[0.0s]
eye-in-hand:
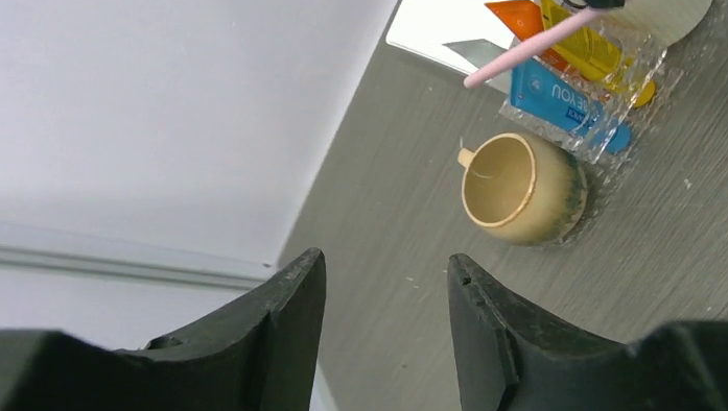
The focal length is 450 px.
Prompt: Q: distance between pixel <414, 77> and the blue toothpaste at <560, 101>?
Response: ~38.1 centimeters.

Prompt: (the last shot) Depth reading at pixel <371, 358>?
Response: ~62.9 centimeters.

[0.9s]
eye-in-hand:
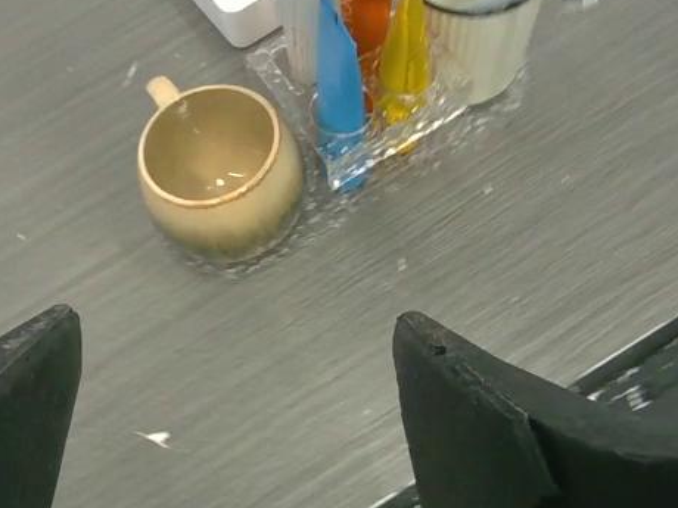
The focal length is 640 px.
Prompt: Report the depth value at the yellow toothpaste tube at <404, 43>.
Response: ~34.7 centimeters.

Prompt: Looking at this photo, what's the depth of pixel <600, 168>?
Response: ~44.7 centimeters.

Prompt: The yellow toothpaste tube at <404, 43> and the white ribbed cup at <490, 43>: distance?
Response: ~7.9 centimeters.

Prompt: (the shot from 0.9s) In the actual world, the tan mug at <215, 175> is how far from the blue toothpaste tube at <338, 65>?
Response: ~14.1 centimeters.

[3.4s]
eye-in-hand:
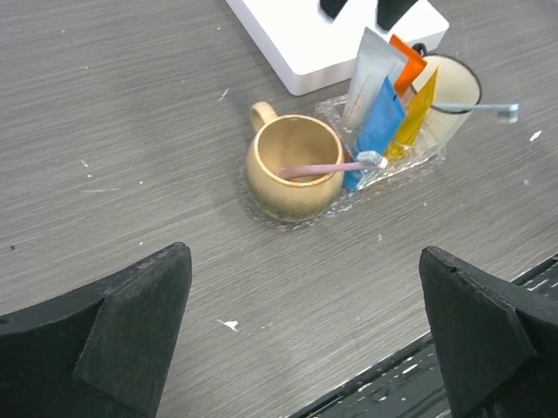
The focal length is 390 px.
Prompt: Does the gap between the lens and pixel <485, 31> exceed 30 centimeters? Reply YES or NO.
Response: YES.

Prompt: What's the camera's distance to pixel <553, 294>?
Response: ~42.5 centimeters.

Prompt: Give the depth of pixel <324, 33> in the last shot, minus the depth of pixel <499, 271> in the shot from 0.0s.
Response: 9.1 centimeters.

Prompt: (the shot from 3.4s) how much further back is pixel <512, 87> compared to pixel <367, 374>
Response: ~19.6 centimeters.

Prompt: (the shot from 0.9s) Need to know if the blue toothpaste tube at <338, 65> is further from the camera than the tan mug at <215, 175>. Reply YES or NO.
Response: NO.

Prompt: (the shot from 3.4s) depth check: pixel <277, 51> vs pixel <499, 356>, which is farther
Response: Pixel <277, 51>.

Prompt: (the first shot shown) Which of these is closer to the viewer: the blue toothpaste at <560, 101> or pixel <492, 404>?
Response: Pixel <492, 404>.

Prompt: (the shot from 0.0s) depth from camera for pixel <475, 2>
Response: ~59.9 centimeters.

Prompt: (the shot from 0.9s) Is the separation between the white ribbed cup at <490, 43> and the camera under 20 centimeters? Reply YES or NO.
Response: NO.

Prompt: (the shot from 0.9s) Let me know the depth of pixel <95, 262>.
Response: ~43.6 centimeters.

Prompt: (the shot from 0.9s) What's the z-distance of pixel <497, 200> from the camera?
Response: ~44.2 centimeters.

